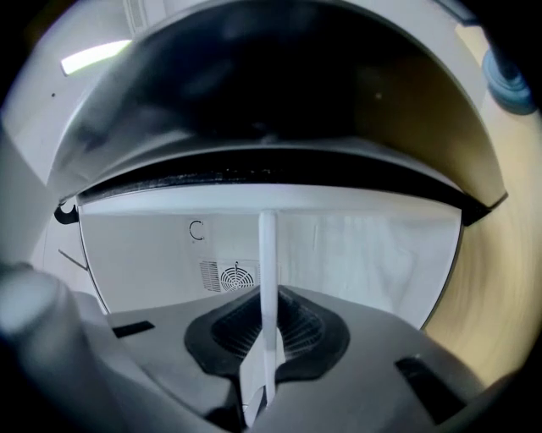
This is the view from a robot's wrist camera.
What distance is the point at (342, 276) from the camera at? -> 247 millimetres
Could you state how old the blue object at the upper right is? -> Its age cannot be determined from the photograph.
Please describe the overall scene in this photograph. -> The photograph is a wide-angle view from a gripper camera, with the grey and black parts of the gripper in the foreground. Ahead is a white interior with a grille on its back wall, beneath a dark, glossy curved surface. A pale wood-coloured surface runs along the right side, and a bright elongated light is visible at the upper left.
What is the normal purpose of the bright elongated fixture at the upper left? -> It is normally used to illuminate a room.
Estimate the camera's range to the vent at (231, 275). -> 279 millimetres
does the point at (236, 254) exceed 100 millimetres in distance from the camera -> Yes
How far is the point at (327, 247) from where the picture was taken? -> 258 millimetres
